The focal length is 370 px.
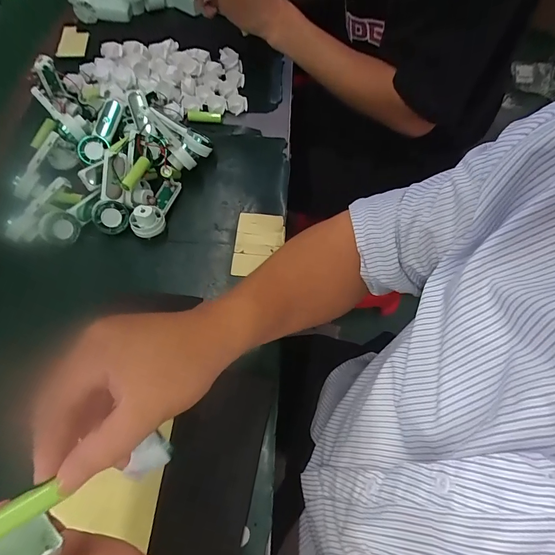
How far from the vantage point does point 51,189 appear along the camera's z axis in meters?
0.418

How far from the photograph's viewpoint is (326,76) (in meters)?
0.539

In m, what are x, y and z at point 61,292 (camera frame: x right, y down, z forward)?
(-0.272, 0.019, 0.461)

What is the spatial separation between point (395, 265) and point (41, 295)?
0.422m

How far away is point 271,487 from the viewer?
0.331 m

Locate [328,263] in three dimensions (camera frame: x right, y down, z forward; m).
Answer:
(0.047, -0.013, 0.334)

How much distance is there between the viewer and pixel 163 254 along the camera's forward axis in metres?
0.459

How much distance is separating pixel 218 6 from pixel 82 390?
56.6cm

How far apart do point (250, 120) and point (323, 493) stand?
0.494 meters

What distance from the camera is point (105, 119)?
1.544 ft

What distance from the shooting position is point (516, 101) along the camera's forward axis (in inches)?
77.38

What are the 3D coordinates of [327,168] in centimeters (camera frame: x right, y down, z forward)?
(12.0, -26.2, 88.0)

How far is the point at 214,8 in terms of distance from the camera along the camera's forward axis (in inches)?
21.40

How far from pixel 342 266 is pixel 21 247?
382 mm

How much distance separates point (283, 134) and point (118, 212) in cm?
26.4

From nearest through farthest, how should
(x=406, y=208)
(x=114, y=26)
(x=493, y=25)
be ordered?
(x=406, y=208) → (x=493, y=25) → (x=114, y=26)

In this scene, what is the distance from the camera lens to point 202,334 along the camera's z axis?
0.246 metres

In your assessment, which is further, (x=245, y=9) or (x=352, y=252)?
(x=245, y=9)

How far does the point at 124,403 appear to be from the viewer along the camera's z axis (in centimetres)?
21.2

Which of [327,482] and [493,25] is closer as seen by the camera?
[327,482]

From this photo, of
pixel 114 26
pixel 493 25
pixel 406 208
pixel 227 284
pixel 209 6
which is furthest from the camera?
pixel 114 26

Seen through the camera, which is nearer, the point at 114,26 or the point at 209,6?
the point at 209,6

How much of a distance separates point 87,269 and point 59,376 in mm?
292
